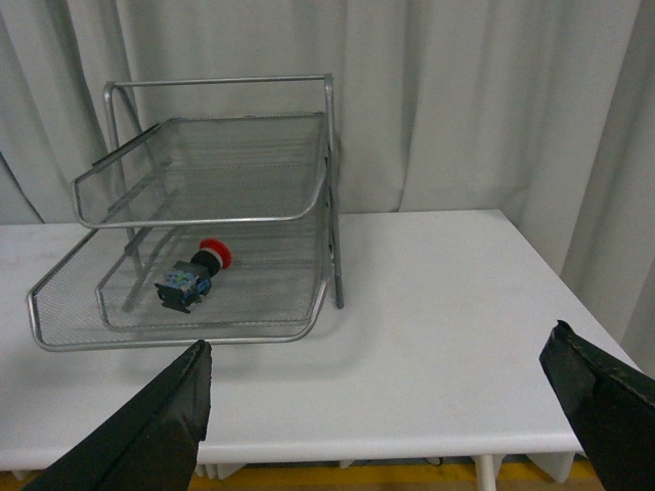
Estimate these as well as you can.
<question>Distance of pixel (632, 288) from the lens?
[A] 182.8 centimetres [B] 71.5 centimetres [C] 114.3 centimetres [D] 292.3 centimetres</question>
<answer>B</answer>
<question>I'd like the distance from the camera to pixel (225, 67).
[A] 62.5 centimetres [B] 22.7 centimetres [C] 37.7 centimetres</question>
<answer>A</answer>
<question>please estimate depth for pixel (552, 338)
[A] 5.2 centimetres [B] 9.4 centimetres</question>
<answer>B</answer>
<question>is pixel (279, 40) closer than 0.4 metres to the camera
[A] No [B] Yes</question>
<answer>A</answer>
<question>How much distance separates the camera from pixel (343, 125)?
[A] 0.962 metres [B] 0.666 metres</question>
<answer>B</answer>
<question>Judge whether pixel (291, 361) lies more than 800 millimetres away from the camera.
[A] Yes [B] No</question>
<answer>B</answer>
